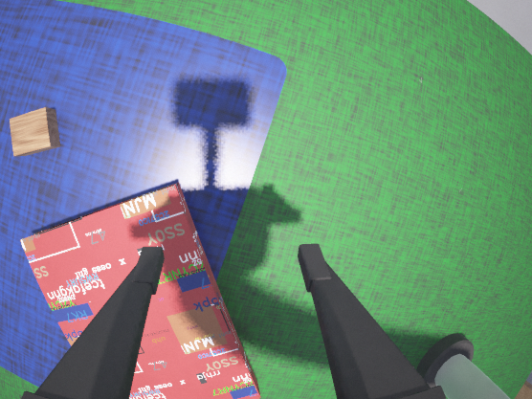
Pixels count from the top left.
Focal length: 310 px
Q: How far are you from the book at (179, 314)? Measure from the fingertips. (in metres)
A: 0.135
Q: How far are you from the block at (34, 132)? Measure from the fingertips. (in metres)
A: 0.203
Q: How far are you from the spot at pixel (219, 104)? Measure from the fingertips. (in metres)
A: 0.148
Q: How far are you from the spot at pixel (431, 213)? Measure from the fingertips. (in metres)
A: 0.248
